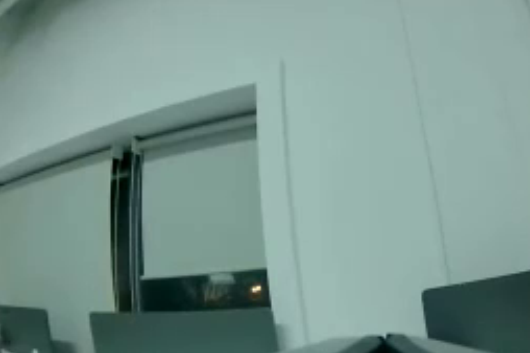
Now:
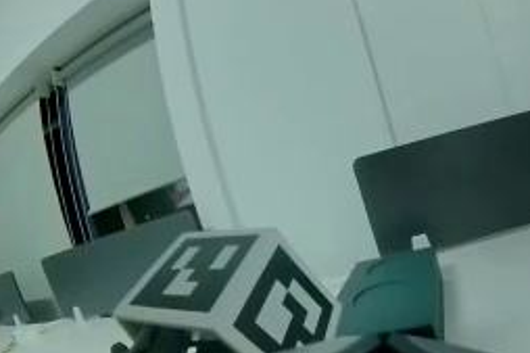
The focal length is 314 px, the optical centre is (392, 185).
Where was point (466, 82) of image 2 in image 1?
[507, 234]
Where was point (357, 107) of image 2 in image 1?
[423, 245]
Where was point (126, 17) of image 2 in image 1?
[220, 116]
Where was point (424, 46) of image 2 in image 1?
[479, 204]
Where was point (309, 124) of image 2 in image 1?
[383, 253]
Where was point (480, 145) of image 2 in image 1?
[518, 288]
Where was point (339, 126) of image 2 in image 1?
[406, 258]
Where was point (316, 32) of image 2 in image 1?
[397, 180]
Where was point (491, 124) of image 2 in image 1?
[527, 274]
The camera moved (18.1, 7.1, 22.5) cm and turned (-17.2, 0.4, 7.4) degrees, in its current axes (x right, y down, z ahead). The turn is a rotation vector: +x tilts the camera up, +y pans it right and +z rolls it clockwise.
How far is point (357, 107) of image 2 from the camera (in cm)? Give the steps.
In image 1: (423, 245)
Lens distortion: small
With the camera's turn undone = (423, 245) rotated by (17.2, -0.4, -7.4) degrees = (422, 146)
Disparity in x = 422 - 357 = 65 px
Pixels from centre = 422 - 392 = 30 px
Depth = (focal length · move right - pixels from centre · move ahead) / disparity = (314 · 18.1 - 30 · 22.5) / 65 = (5683.4 - 675) / 65 = 5008.4 / 65 = 77.1 cm
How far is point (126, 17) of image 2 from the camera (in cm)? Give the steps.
In image 1: (220, 116)
Lens distortion: too large to triangulate
Estimated depth ≈ 87.1 cm
